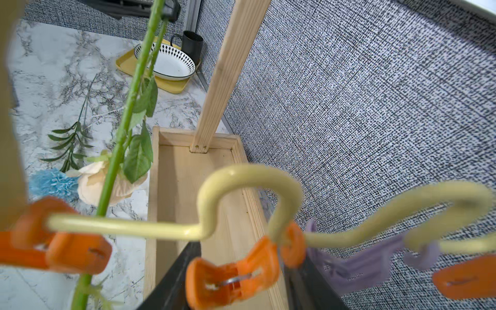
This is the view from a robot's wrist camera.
When the blue flower at <50, 182> and the orange clothespin at <205, 285> are slid together sideways, which edge of the blue flower at <50, 182> makes contact, left or right?
Options: right | left
right

If the image is turned a quarter turn clockwise, does the orange clothespin at <205, 285> end up higher or lower than the blue flower at <50, 182>?
Options: higher | lower
lower

